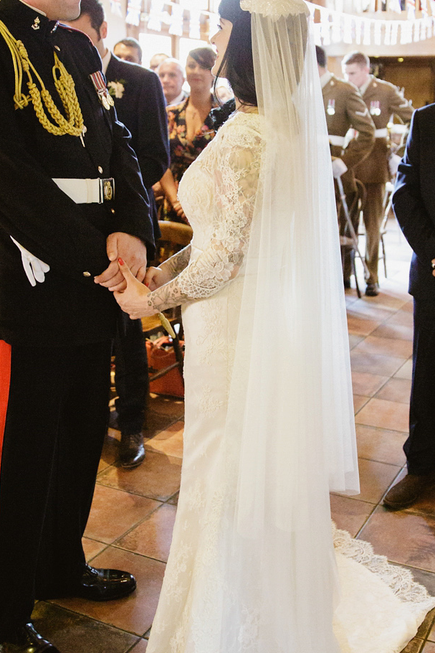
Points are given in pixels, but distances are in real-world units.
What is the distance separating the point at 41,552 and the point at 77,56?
1.52 metres

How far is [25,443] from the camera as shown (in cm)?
214

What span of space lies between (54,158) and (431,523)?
2090 millimetres

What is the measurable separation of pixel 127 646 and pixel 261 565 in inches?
25.3

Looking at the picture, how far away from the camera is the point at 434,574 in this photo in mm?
2783

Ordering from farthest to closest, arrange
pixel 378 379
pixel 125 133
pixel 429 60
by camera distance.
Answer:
pixel 429 60 > pixel 378 379 > pixel 125 133

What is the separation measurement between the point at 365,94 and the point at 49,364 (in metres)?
6.30

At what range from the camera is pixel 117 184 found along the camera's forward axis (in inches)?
90.4

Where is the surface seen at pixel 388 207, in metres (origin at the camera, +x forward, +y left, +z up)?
(9.10, -1.99, 1.40)

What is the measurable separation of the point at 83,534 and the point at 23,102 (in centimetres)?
159

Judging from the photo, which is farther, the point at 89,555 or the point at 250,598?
the point at 89,555

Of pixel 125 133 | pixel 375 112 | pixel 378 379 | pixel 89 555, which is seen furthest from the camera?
pixel 375 112

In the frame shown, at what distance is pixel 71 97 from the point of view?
2.10 m

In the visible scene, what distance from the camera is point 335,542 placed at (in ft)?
9.73

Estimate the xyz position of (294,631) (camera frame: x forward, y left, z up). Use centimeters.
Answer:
(201, -20, -78)

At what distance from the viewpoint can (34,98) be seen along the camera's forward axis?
2010mm

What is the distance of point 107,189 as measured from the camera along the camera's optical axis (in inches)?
87.6

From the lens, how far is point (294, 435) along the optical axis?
6.31 ft

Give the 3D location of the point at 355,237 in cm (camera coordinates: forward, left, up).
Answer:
(707, -125, 80)

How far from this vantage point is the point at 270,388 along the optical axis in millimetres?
1911

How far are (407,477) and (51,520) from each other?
1.60m

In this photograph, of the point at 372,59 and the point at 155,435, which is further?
the point at 372,59

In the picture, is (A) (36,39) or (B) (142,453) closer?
(A) (36,39)
